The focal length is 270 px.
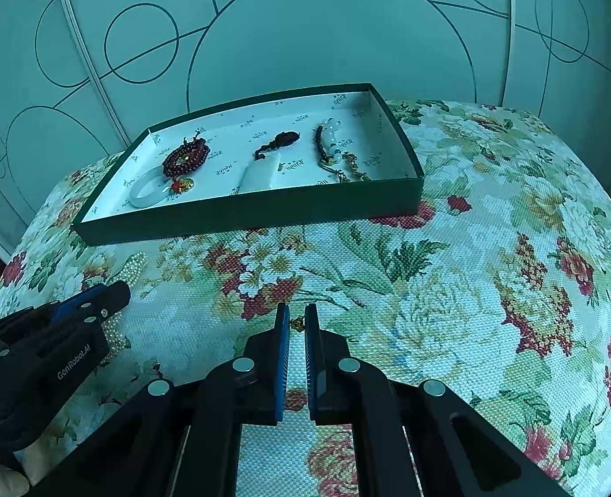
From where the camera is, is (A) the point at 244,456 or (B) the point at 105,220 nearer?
(A) the point at 244,456

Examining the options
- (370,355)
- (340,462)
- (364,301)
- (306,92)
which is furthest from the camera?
(306,92)

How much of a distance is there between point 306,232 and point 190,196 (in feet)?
0.436

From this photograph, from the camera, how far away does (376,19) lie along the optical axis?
278 millimetres

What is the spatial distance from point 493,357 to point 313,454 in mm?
112

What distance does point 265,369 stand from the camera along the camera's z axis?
3.19 inches

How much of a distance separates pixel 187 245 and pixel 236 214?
54 millimetres

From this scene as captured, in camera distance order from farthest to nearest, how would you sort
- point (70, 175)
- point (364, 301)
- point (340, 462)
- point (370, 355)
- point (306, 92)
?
point (70, 175) → point (306, 92) → point (364, 301) → point (370, 355) → point (340, 462)

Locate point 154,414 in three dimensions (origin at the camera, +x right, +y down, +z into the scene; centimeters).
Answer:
(-4.0, 4.5, 5.4)

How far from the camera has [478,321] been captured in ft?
0.445

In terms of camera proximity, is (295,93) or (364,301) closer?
(364,301)

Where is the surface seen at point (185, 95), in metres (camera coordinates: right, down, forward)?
(-0.202, -0.259, 0.376)

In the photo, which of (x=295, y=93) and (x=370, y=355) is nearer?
(x=370, y=355)

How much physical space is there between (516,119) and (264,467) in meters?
0.493

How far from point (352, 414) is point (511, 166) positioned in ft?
0.943

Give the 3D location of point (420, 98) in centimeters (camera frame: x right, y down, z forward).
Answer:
(19.2, -24.7, 37.2)

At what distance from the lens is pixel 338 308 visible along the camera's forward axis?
15.9 centimetres

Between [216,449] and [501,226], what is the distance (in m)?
0.227

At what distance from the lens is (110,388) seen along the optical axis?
0.445ft

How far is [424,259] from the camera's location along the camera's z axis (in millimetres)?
170

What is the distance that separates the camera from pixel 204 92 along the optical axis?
1.230ft

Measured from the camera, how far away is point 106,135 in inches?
16.36

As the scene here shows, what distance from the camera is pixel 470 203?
0.195m
